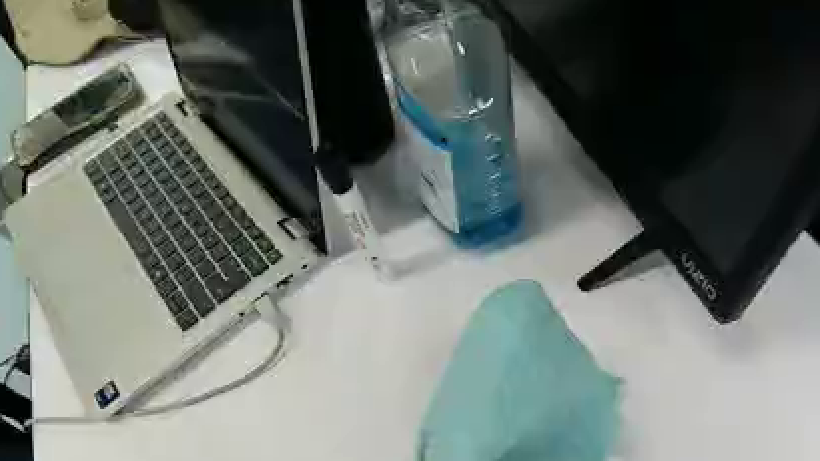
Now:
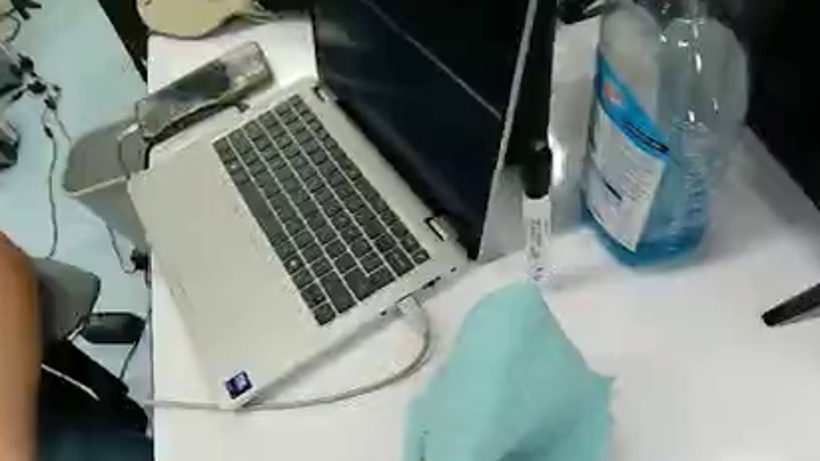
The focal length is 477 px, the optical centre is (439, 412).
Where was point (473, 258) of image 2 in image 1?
[324, 254]
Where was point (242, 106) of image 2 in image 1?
[111, 127]
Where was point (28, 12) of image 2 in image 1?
out of view
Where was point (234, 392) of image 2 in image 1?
[102, 402]
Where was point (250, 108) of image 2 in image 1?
[118, 128]
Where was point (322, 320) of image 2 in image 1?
[185, 326]
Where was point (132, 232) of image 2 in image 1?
hidden
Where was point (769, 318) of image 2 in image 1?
[582, 285]
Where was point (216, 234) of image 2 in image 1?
[86, 253]
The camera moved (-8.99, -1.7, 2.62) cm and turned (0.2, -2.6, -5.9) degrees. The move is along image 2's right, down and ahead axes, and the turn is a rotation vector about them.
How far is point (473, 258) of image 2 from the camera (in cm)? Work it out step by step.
Same point in image 1: (324, 254)
Lens distortion: small
With the camera's turn undone = (324, 254) rotated by (-0.2, 2.6, 5.9) degrees = (363, 248)
Shift in x = 363 - 473 = -110 px
Pixels from centre = 363 - 439 = -76 px
Depth = (focal length * move right - pixels from centre * move ahead) / shift = (477 * (-8.99) - (-76) * 2.62) / (-110) = (-4288.23 - (-199.12)) / (-110) = -4089.11 / (-110) = 37.2 cm
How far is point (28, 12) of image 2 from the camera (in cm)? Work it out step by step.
Same point in image 1: out of view, so can't triangulate
Depth: about 262.4 cm
